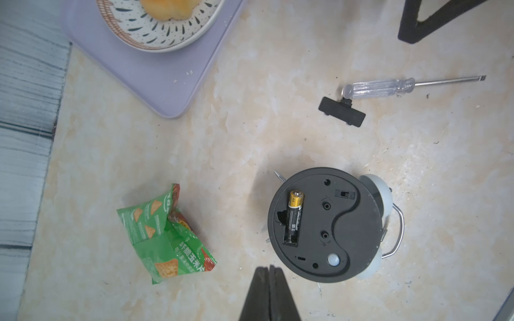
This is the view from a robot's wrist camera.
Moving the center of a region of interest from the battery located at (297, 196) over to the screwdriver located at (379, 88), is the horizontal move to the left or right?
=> Right
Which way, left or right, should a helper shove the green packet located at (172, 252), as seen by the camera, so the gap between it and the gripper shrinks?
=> Right
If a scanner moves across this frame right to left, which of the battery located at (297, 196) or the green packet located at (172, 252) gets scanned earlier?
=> The battery
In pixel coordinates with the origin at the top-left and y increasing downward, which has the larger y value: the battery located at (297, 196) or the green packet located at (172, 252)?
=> The green packet
